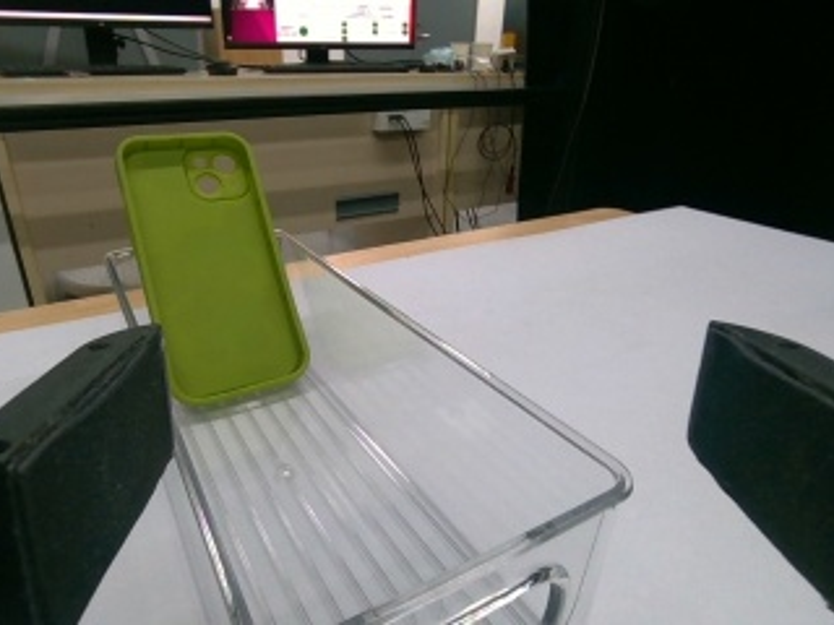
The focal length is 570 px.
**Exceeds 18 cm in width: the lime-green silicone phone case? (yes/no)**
no

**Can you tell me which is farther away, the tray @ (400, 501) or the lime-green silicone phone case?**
From the camera's viewpoint, the farther of the tray @ (400, 501) and the lime-green silicone phone case is the lime-green silicone phone case.

